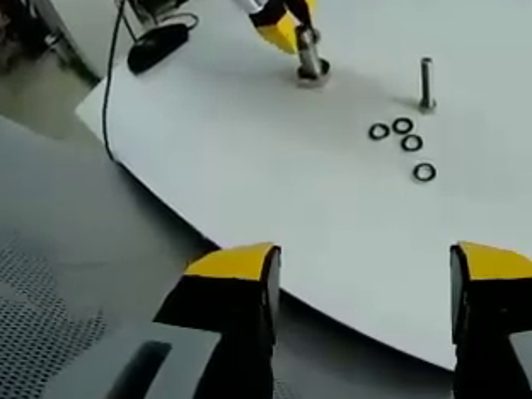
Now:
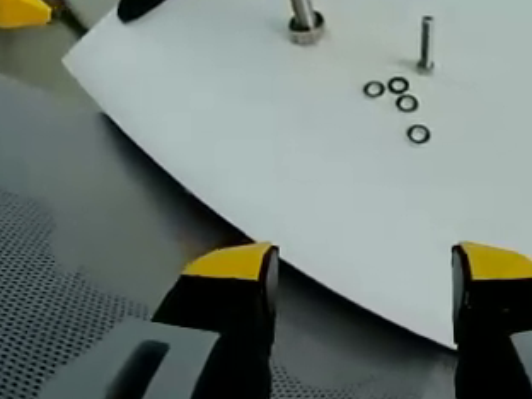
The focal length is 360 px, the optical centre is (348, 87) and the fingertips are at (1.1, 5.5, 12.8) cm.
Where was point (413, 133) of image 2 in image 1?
[419, 172]
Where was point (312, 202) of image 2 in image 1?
[321, 241]
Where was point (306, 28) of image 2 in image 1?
[313, 76]
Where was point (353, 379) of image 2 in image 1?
out of view
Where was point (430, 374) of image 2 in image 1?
out of view
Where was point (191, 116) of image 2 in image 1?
[204, 165]
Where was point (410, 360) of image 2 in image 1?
[421, 390]
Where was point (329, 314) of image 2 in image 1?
[338, 345]
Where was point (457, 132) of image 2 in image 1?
[462, 164]
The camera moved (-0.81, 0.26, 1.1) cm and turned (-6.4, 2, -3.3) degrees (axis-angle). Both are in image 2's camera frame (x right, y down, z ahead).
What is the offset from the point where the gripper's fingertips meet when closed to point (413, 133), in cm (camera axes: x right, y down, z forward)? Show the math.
Same point in image 1: (419, 172)
Lens distortion: small
Without the rotation = (419, 172) rotated by (6.4, -2, 3.3) degrees = (401, 134)
Disparity in x = 401 - 413 = -12 px
Pixels from centre = 401 - 348 = 53 px
Depth = (focal length * move right - pixels from centre * move ahead) / disparity = (360 * (-0.81) - 53 * 1.1) / (-12) = (-291.6 - 58.3) / (-12) = -349.9 / (-12) = 29.2 cm
Right of the camera = (x - centre x) * depth / focal length = (413 - 348) * 29.2 / 360 = 5.3 cm
Down from the camera = (y - centre y) * depth / focal length = (133 - 87) * 29.2 / 360 = 3.7 cm
From the fingertips = (right, down, depth) - fingertips = (5.3, 3.7, 29.2) - (1.1, 5.5, 12.8) = (4.2, -1.8, 16.4) cm
Between the fingers? no
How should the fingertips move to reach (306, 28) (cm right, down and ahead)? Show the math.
Same point in image 1: (313, 76)
Lens distortion: small
Without the rotation = (313, 76) rotated by (6.4, -2, 3.3) degrees = (302, 33)
Disparity in y = 33 - 28 = 5 px, too small to triangulate
Estimated depth ~ 36.0 cm
Right of the camera = (x - centre x) * depth / focal length = (306 - 348) * 36.0 / 360 = -4.2 cm
Down from the camera = (y - centre y) * depth / focal length = (28 - 87) * 36.0 / 360 = -5.9 cm
From the fingertips = (right, down, depth) - fingertips = (-4.2, -5.9, 36.0) - (1.1, 5.5, 12.8) = (-5.3, -11.4, 23.2) cm
Between the fingers? no
